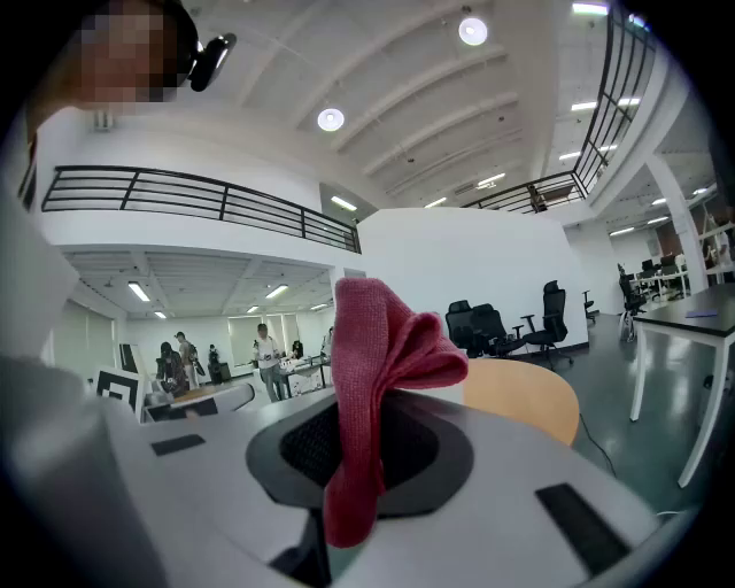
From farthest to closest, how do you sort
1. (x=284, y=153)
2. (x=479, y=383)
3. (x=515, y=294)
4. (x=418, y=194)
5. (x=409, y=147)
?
1. (x=418, y=194)
2. (x=409, y=147)
3. (x=284, y=153)
4. (x=515, y=294)
5. (x=479, y=383)

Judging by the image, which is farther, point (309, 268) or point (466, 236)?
point (309, 268)

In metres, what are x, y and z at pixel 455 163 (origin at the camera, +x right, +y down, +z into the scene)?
(3.330, -5.055, 4.906)

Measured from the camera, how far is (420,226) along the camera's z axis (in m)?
3.275

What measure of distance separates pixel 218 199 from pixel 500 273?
4.773 m

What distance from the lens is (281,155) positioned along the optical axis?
3.119 m

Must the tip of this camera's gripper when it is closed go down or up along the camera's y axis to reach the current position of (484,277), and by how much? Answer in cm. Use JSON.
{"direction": "up", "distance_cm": 48.4}

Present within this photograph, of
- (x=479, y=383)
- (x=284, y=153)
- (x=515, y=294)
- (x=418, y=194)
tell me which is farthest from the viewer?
(x=418, y=194)

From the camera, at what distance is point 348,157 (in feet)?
15.331

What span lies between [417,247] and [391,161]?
402.0 centimetres

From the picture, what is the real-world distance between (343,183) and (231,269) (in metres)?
3.883

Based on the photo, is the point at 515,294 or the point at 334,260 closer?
the point at 515,294

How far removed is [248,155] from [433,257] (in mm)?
4352

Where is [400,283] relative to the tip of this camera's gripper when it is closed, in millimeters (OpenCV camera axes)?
(771, -459, 3477)

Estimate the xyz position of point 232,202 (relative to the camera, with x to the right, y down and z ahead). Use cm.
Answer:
(-218.6, -167.0, 226.4)

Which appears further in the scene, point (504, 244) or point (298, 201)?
point (298, 201)

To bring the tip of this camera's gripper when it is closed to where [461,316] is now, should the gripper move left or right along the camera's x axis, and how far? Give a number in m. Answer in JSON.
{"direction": "right", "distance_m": 1.536}

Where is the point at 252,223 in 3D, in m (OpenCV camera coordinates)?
(-1.920, -1.366, 2.551)

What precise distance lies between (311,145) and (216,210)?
3.489 metres

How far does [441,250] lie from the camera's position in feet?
10.005

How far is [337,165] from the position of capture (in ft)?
14.400

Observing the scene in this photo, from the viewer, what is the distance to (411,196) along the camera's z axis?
671.4cm

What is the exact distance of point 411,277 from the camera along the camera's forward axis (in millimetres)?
3425

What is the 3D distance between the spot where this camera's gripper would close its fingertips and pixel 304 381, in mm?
3317

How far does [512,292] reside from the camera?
2.339 m

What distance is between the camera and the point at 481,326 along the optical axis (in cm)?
239.0

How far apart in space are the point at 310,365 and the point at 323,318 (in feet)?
14.637
